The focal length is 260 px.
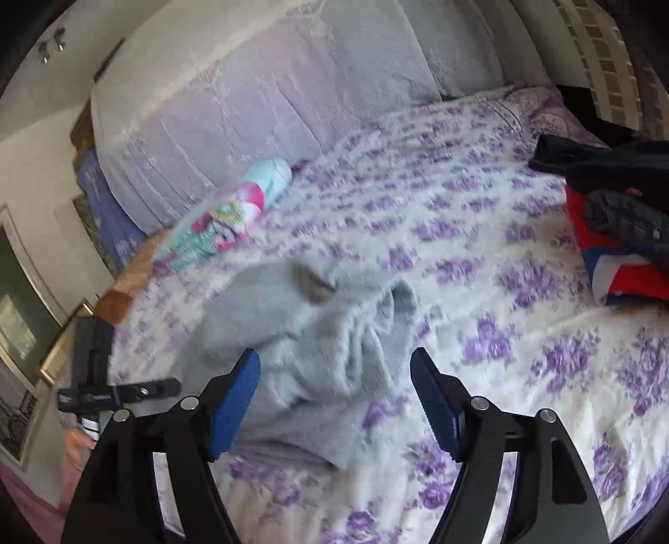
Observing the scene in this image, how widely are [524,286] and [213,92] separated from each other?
1.057m

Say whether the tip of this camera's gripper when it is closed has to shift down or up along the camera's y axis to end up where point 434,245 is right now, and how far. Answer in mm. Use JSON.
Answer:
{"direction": "up", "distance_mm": 85}

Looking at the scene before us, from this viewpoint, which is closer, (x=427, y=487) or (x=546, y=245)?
(x=427, y=487)

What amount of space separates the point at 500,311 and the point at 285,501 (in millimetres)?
223

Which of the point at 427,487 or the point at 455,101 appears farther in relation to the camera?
the point at 455,101

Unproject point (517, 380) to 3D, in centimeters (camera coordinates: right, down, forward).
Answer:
(12.5, 6.5, 13.6)

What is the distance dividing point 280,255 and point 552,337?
0.425 meters

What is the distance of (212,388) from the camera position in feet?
0.262

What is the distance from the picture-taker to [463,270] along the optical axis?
241mm

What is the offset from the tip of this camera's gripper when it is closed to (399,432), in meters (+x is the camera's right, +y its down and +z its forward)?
(0.041, 0.059, 0.016)

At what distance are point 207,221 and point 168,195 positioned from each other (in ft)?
2.016

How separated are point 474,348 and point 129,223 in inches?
65.29

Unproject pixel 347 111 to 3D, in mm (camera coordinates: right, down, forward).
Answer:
(39, -558, 688)

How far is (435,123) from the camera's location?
1.870ft

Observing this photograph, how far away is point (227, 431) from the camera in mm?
71

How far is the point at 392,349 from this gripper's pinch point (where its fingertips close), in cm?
7.1

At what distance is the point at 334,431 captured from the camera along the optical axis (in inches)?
5.99

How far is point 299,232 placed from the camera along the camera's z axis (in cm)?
50.8

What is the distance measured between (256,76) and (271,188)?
444mm

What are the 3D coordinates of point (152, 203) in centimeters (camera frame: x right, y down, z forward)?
(-87.4, -39.4, 95.9)

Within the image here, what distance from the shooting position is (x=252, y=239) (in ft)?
1.901

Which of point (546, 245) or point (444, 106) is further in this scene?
point (444, 106)

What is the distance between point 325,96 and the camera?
67.2 cm

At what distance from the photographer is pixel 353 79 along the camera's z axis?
60.8cm

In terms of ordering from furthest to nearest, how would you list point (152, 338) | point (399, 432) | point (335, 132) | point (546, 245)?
point (335, 132) > point (152, 338) > point (546, 245) > point (399, 432)

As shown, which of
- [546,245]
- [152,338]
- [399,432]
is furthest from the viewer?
[152,338]

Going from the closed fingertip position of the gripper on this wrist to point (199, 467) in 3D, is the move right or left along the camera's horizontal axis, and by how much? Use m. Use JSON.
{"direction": "left", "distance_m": 0.035}
